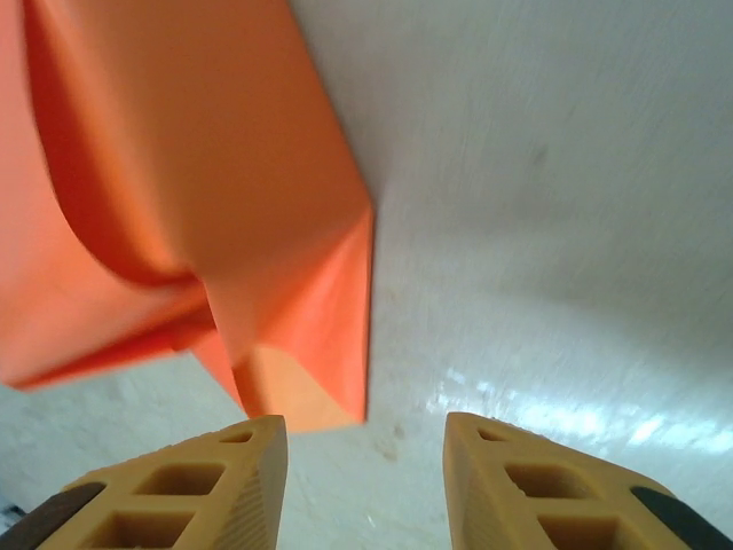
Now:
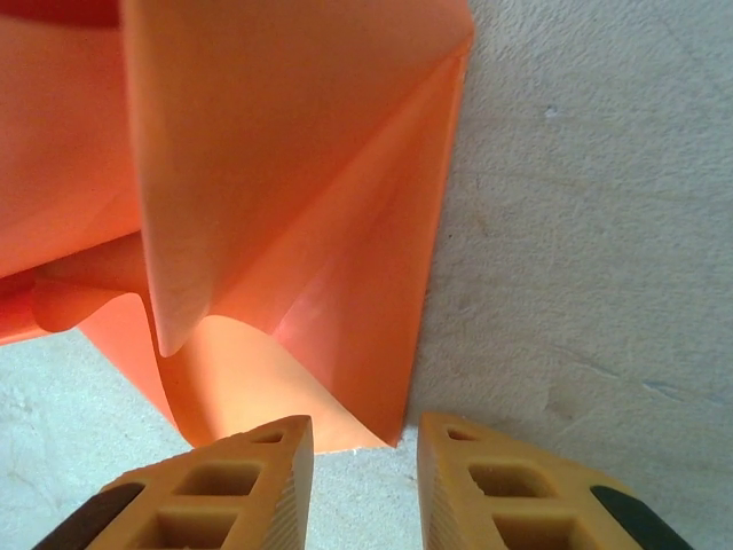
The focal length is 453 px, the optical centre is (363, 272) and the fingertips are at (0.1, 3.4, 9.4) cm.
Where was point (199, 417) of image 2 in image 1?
[257, 404]
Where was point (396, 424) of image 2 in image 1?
[362, 411]
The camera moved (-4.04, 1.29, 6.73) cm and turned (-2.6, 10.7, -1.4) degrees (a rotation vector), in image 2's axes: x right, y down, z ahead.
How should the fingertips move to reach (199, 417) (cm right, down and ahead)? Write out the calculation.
Match in image 1: (257, 404)
Lens distortion: small
With the camera's turn undone = (257, 404) rotated by (2.6, -10.7, 1.4) degrees = (161, 386)
Disparity in x = 161 - 199 = -38 px
Pixels from centre = 161 - 363 = -202 px
Depth = (focal length · move right - pixels from centre · move ahead) / disparity = (453 · (-4.04) - (-202) · 6.73) / (-38) = (-1830.12 - (-1359.46)) / (-38) = -470.66 / (-38) = 12.4 cm
Right of the camera = (x - centre x) · depth / focal length = (199 - 363) · 12.4 / 453 = -4.5 cm
Down from the camera = (y - centre y) · depth / focal length = (417 - 272) · 12.4 / 453 = 4.0 cm
From the fingertips = (right, down, depth) - fingertips = (-4.5, 4.0, 12.4) - (0.1, 3.4, 9.4) = (-4.6, 0.6, 3.0) cm
Between the fingers? no
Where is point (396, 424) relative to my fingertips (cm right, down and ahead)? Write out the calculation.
Match in image 1: (362, 411)
Lens distortion: small
With the camera's turn undone = (362, 411) rotated by (2.6, -10.7, 1.4) degrees = (274, 390)
Disparity in x = 274 - 396 = -122 px
Pixels from centre = 274 - 363 = -89 px
Depth = (focal length · move right - pixels from centre · move ahead) / disparity = (453 · (-4.04) - (-89) · 6.73) / (-122) = (-1830.12 - (-598.97)) / (-122) = -1231.15 / (-122) = 10.1 cm
Right of the camera = (x - centre x) · depth / focal length = (396 - 363) · 10.1 / 453 = 0.7 cm
Down from the camera = (y - centre y) · depth / focal length = (424 - 272) · 10.1 / 453 = 3.4 cm
From the fingertips = (right, down, depth) - fingertips = (0.7, 3.4, 10.1) - (0.1, 3.4, 9.4) = (0.6, 0.0, 0.7) cm
Between the fingers? maybe
